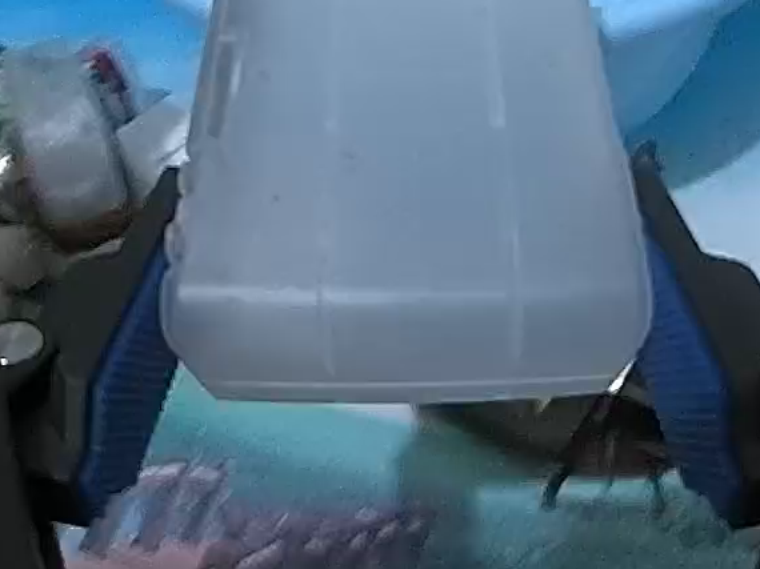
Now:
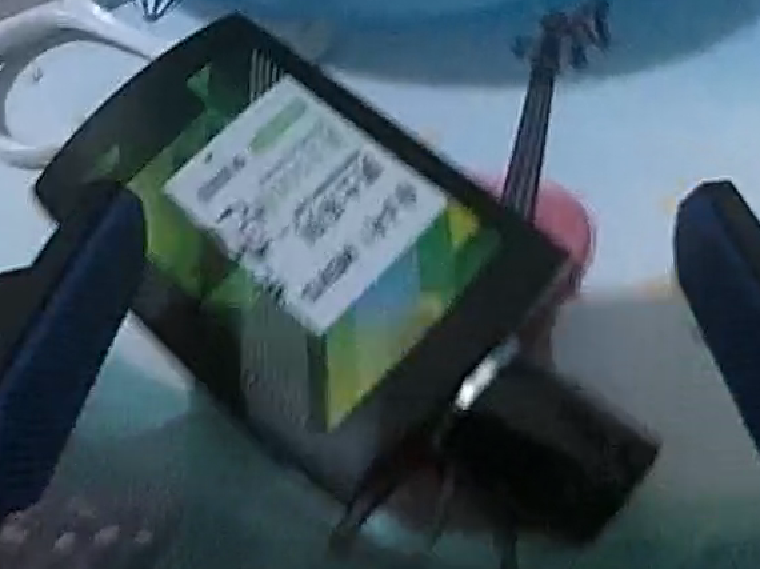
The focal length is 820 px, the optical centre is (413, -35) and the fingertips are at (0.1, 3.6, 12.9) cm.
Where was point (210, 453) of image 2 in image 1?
[450, 461]
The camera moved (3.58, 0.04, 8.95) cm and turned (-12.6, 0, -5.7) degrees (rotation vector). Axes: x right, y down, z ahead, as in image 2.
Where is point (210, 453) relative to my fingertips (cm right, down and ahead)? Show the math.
In image 1: (450, 461)
Lens distortion: noticeable, but triangulation still works here
With the camera's turn undone = (450, 461) rotated by (12.6, 0, 5.7) degrees = (410, 242)
Shift in y = 242 - 453 = -211 px
Pixels from centre = 242 - (-35) = 277 px
Depth = (focal length * move down - pixels from centre * move ahead) / shift = (820 * 0.04 - 277 * 8.95) / (-211) = (32.8 - 2479.15) / (-211) = -2446.35 / (-211) = 11.6 cm
Right of the camera ~ -3.4 cm
Down from the camera ~ 8.2 cm
From the fingertips = (right, down, depth) - fingertips = (-3.4, 8.2, 11.6) - (0.1, 3.6, 12.9) = (-3.5, 4.6, -1.3) cm
Would closing now pinch that exact spot? no
